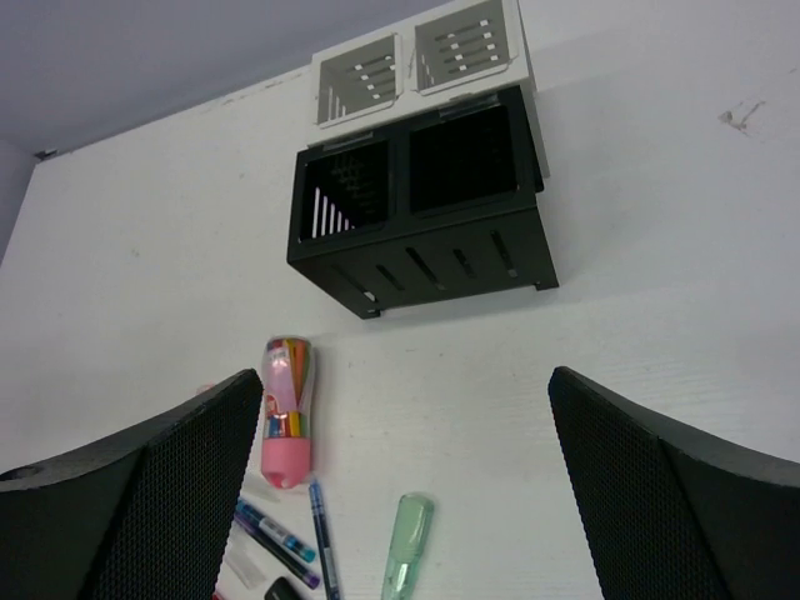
Q: Quick sanity check: is the pink cap closer than 49 centimetres to the end effector tips?
A: yes
Q: To get my fingers lined up with the mint highlighter, which way and how far do I move sideways (cm)?
A: 0.6 centimetres to the right
Q: Looking at this frame, how far are the fingertips from the organizer at (415, 211) (cm)?
A: 22.2 centimetres
